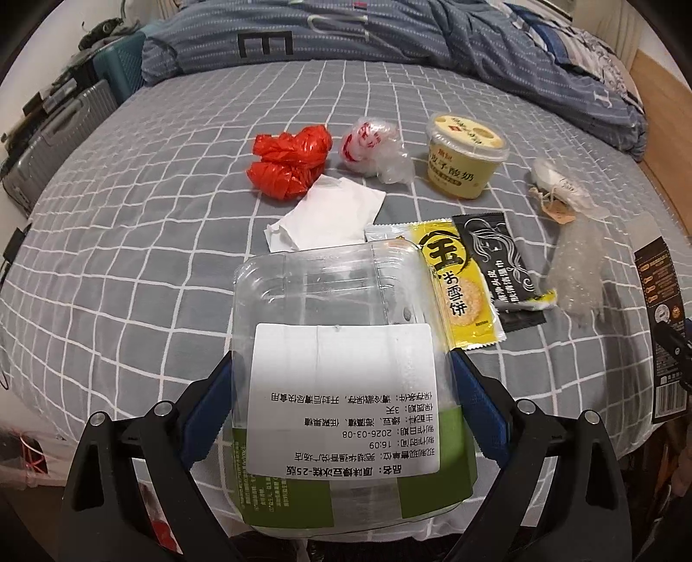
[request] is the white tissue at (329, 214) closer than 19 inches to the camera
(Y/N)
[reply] Y
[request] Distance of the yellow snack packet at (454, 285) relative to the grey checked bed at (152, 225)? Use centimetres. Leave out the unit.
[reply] 28.3
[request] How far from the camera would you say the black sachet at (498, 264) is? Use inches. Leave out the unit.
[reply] 8.1
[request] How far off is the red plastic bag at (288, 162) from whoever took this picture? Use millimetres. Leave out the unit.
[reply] 200
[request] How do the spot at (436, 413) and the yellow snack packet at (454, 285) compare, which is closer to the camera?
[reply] spot at (436, 413)
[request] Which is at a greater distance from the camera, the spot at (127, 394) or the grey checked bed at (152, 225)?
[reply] grey checked bed at (152, 225)
